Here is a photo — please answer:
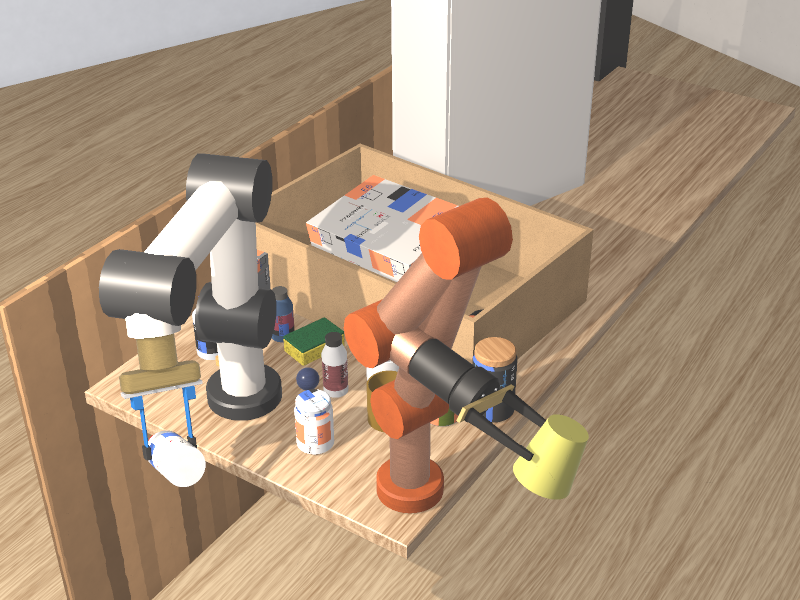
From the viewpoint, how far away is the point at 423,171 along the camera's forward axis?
251.9 cm

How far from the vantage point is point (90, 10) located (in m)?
5.45

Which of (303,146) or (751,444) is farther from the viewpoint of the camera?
(751,444)

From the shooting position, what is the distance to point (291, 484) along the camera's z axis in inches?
77.31

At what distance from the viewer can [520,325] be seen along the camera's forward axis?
220.1 cm

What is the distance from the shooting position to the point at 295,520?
310.0 centimetres

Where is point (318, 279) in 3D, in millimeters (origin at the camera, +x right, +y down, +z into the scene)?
(-157, -40, 2276)

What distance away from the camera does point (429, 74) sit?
2.44 m

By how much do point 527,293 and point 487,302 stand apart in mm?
228

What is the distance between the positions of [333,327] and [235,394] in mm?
264

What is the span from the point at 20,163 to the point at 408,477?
3374mm

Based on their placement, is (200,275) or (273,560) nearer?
(200,275)

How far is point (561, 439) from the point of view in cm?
153.5

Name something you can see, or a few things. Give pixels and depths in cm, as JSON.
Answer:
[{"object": "bottle", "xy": [334, 366], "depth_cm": 211.1}, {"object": "box", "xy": [376, 226], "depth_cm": 229.3}]

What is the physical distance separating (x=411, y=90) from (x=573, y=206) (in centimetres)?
48.9

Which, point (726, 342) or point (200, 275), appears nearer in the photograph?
point (200, 275)

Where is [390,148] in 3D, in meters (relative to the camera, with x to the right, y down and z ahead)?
(-0.026, -0.408, 3.174)

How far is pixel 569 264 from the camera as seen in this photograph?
227.7 centimetres
